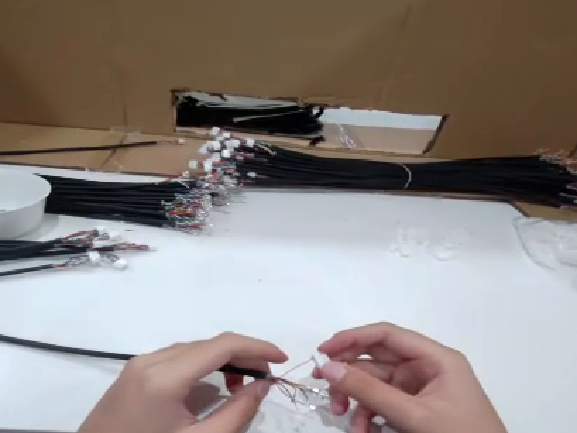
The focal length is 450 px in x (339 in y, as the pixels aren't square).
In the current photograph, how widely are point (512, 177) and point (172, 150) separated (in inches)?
17.80

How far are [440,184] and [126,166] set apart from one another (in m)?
0.404

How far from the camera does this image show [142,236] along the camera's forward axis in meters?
0.419

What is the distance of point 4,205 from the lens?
1.219 feet

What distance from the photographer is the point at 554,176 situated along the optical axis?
63.9 cm

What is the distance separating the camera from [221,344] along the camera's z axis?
0.201 m

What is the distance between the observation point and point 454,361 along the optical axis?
0.720ft

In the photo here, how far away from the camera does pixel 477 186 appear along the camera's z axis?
2.044ft

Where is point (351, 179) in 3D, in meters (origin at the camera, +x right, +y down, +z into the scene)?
(0.078, -0.056, 0.593)

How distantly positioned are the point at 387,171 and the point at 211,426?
1.603 feet

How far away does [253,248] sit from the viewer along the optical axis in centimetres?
42.9

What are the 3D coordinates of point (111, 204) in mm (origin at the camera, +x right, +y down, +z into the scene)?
(-179, -14, 457)

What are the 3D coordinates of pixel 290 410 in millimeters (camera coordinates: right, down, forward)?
(2, 153, 241)

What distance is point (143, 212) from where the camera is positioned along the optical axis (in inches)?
17.91

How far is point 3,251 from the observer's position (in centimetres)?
34.9
